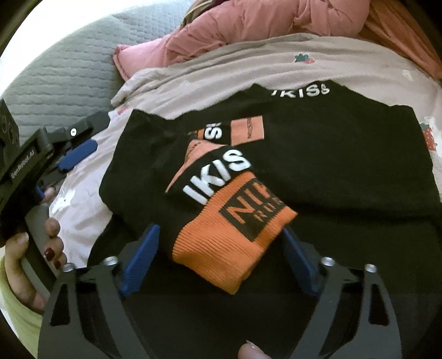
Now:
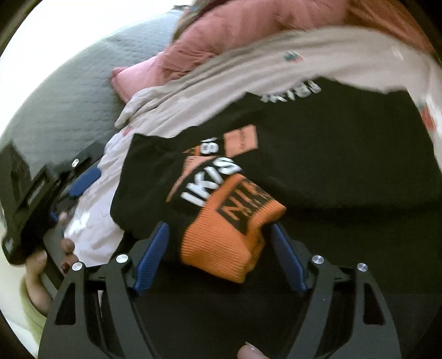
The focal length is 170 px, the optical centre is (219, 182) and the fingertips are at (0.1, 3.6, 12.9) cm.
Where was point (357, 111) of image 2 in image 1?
[364, 118]
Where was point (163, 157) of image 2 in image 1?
[163, 136]
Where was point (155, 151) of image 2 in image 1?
[154, 129]
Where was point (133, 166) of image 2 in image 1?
[128, 144]
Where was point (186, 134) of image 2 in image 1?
[187, 117]
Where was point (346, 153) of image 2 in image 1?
[352, 155]
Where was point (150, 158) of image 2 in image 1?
[148, 136]
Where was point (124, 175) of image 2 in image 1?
[117, 152]
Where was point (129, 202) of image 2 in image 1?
[120, 183]
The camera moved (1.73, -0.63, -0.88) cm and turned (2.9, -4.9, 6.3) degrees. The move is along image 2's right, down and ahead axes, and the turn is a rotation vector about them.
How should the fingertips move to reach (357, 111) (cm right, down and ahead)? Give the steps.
Match in image 1: (364, 118)
Lens distortion: too large to triangulate
Estimated depth ≈ 13.6 cm
Right of the camera ≈ 16.2 cm
Down from the camera ≈ -8.3 cm
From the fingertips = (right, down, depth) − fingertips = (16.2, -8.3, 13.6) − (0.1, 3.6, 12.9) = (16.1, -11.9, 0.7) cm
Would closing now pinch that exact spot? no
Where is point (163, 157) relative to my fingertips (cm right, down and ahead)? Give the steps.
Match in image 1: (163, 136)
Lens distortion: too large to triangulate
Estimated depth ≈ 24.1 cm
Right of the camera ≈ -8.2 cm
Down from the camera ≈ -3.7 cm
From the fingertips = (right, down, depth) − fingertips = (-8.2, -3.7, 24.1) − (0.1, 3.6, 12.9) = (-8.3, -7.3, 11.2) cm
Would closing now pinch that exact spot? no
